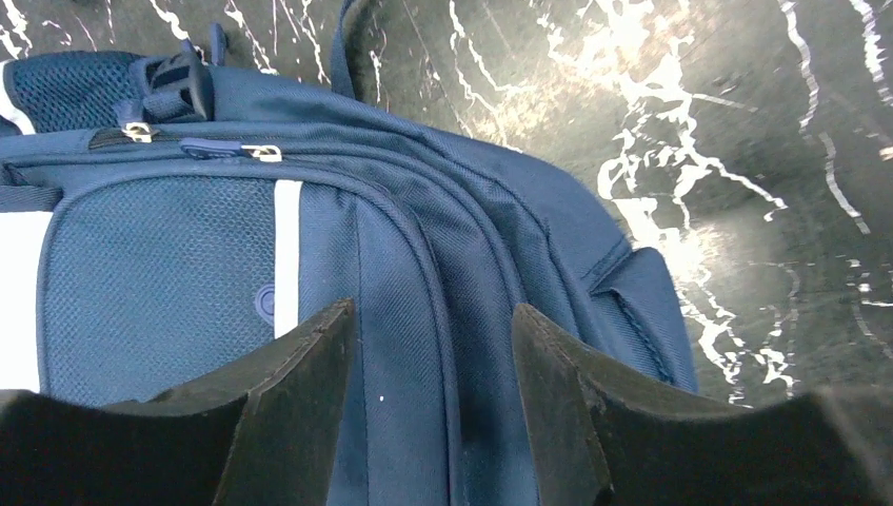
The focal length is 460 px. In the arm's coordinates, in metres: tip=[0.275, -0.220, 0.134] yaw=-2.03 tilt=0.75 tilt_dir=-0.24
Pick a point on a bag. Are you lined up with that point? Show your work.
Bag: at (159, 253)
Going straight down, the gripper lands at: (431, 311)
Offset right in the image ≈ -0.098 m
Offset up in the image ≈ 0.017 m
Image right, in the arm's axes = (cos(yaw), sin(yaw)) = (cos(-2.03), sin(-2.03)) = (-0.443, -0.896)
Image up, in the arm's axes = (-sin(yaw), cos(yaw)) = (0.896, -0.443)
Move = offset right × image right + offset up × image up = -0.098 × (-0.443, -0.896) + 0.017 × (0.896, -0.443) = (0.059, 0.080) m
New position = tip + move = (0.275, -0.220) + (0.059, 0.080) = (0.334, -0.140) m
Length of the move = √(0.059² + 0.080²) = 0.099 m
Lined up (within 0.02 m)? 0.099 ≥ 0.02, so no
